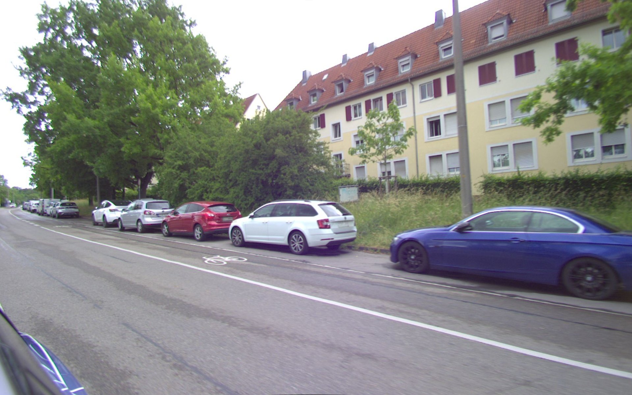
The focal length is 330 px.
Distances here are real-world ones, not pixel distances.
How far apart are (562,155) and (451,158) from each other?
6368mm

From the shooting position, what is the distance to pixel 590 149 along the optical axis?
60.9 feet

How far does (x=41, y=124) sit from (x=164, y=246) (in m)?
26.1

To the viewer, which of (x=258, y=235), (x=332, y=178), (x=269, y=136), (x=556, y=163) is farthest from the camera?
(x=556, y=163)

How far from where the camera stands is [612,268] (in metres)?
4.58

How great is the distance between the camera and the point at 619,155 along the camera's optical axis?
17.5 metres

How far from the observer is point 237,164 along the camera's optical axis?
49.6 ft

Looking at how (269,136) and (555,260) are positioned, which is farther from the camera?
(269,136)

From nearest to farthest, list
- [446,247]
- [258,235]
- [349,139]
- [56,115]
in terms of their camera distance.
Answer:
[446,247] < [258,235] < [56,115] < [349,139]

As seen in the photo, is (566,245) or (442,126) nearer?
(566,245)

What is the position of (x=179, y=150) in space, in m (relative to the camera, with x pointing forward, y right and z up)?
(20.73, -8.31, 2.82)

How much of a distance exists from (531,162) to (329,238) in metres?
18.0

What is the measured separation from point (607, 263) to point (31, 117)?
40052 mm

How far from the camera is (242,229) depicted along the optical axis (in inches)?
408

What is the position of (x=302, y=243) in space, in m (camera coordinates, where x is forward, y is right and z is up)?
(8.79, -0.22, -1.23)

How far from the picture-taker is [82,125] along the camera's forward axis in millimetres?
21691

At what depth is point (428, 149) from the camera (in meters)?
24.5

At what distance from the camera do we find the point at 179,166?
2036cm

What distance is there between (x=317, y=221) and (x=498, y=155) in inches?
721

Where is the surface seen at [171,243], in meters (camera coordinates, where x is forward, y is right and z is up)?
(11.30, -4.81, -1.59)

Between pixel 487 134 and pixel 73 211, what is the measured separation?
119 feet

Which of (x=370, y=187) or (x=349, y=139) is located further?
(x=349, y=139)

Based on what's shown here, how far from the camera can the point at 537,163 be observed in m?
19.9
